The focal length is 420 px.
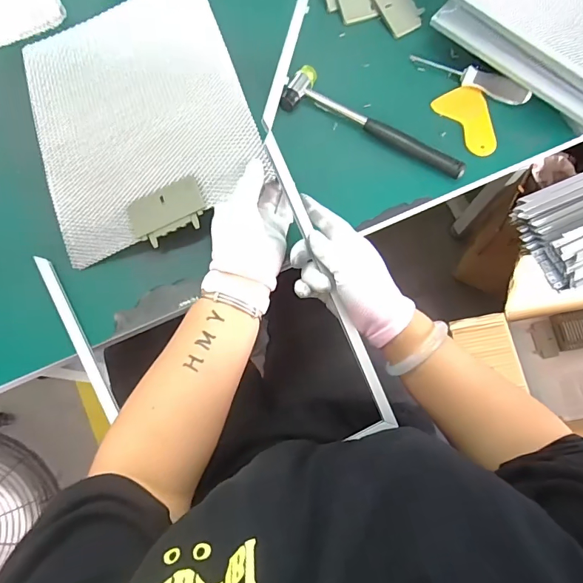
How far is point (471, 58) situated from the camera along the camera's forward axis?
1.794 feet

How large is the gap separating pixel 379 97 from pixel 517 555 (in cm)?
51.6

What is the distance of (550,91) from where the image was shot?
0.509 meters

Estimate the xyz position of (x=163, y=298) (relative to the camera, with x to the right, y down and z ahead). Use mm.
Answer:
(-146, 8, 482)

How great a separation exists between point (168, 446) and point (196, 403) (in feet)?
0.135

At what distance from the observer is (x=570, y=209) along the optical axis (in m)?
0.667

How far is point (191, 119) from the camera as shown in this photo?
0.479 meters

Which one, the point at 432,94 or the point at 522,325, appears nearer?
the point at 432,94

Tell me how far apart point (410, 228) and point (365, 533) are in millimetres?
1153

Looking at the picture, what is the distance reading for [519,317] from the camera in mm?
1069

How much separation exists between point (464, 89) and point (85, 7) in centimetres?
52.2

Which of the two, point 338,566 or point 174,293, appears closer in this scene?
point 338,566

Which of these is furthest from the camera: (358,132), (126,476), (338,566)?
(358,132)

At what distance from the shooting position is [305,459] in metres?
0.319

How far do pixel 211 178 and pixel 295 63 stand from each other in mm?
227

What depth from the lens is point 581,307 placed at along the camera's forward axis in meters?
1.030

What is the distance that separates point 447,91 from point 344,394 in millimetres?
414

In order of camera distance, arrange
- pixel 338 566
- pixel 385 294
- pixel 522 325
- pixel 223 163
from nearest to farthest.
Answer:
pixel 338 566
pixel 385 294
pixel 223 163
pixel 522 325

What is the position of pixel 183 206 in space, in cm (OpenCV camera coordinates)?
(-11.8, -9.3, 46.1)

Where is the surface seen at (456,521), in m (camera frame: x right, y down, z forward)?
(0.100, 0.139, 0.251)

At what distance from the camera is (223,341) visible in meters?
0.391

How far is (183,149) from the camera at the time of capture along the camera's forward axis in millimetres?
475

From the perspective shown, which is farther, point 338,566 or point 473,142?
point 473,142
